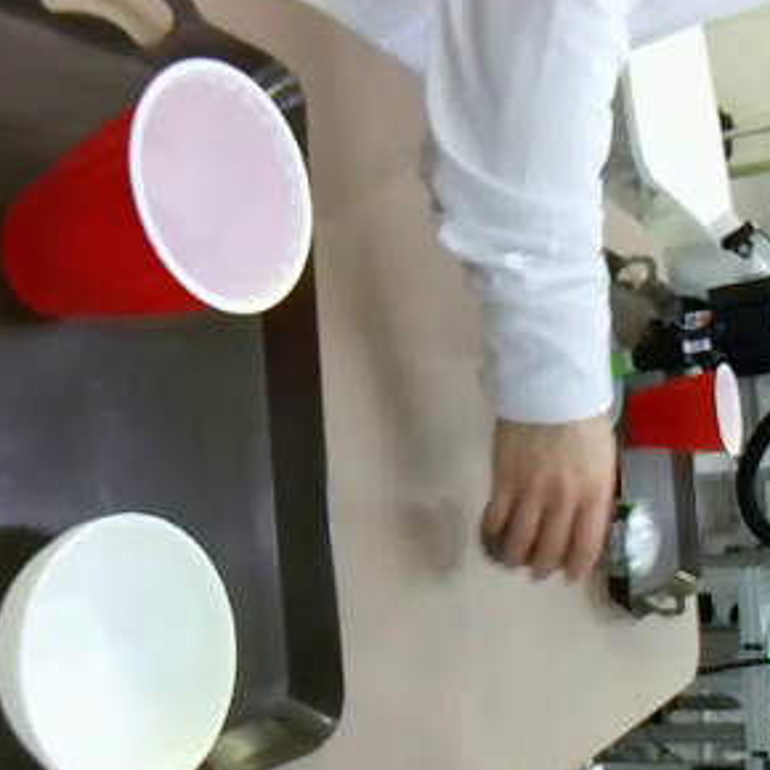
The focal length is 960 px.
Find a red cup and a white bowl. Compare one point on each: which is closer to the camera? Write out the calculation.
Red cup: at (691, 415), depth ≈ 106.8 cm
White bowl: at (115, 633), depth ≈ 37.3 cm
Depths: 37.3 < 106.8
Closer: white bowl
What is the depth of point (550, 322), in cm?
58.0
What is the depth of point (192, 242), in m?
0.39
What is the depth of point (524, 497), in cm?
63.2
